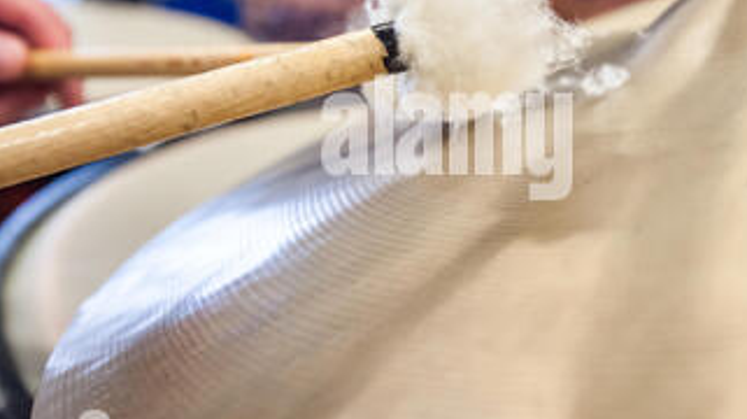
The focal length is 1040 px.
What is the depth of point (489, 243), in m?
0.473
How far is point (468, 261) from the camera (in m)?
0.468
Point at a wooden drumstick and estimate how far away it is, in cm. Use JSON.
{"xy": [140, 61], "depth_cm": 64.3}
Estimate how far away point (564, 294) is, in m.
0.442
